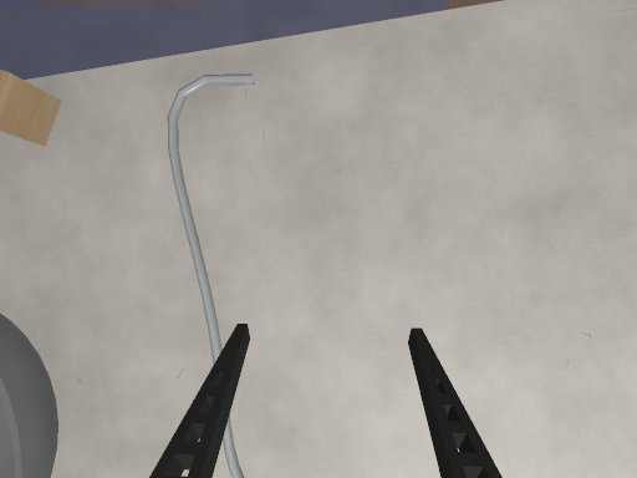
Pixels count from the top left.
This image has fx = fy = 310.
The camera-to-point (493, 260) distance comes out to 16.8 centimetres.
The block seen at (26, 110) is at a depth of 16.8 centimetres.
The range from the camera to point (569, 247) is 16.6 centimetres.
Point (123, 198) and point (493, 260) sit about 21.4 centimetres from each other.
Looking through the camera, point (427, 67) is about 17.3 centimetres away.
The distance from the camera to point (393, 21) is 17.5 centimetres.
